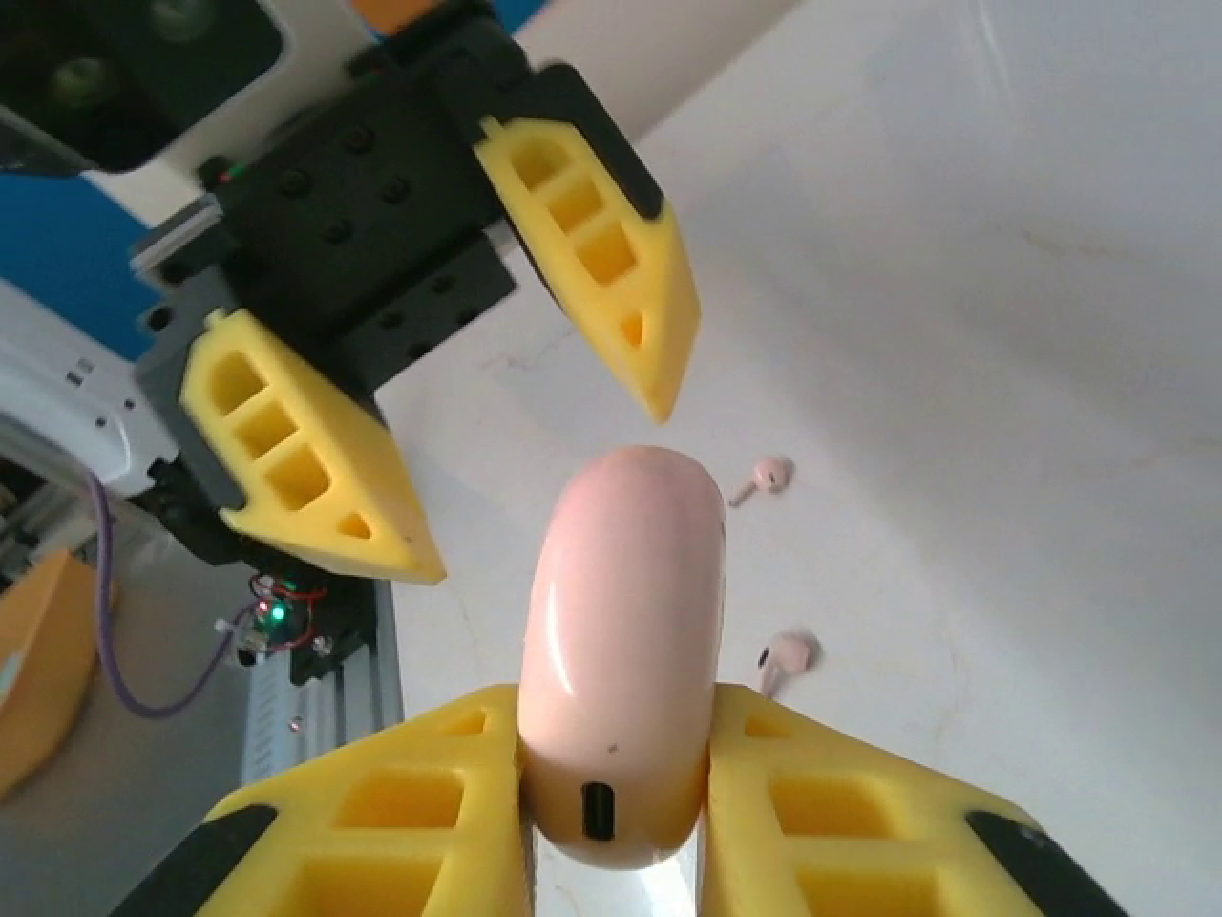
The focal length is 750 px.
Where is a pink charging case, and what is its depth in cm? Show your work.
Pixel: (621, 633)
Edges: (598, 865), (643, 445)
Size in the image = √((643 − 598)² + (865 − 445)²) = 422 px
Physical size ≈ 4.4 cm
Distance = focal length × physical size / size in the image = 750 × 4.4 / 422 = 7.8 cm
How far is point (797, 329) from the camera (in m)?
0.420
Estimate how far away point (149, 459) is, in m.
0.451
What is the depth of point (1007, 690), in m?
0.250
